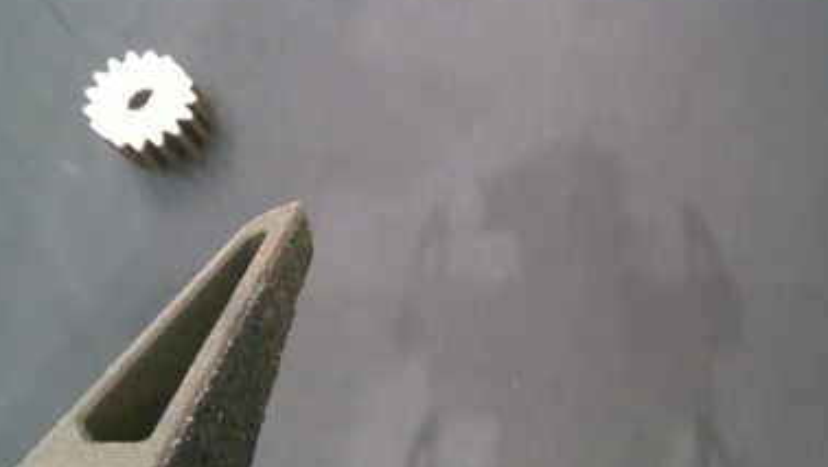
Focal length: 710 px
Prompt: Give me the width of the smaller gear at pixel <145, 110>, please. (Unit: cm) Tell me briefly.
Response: Edge to edge, the smaller gear at pixel <145, 110> spans 4.8 centimetres.

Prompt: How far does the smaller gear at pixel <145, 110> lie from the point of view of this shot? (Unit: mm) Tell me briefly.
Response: The camera is separated from the smaller gear at pixel <145, 110> by 284 millimetres.

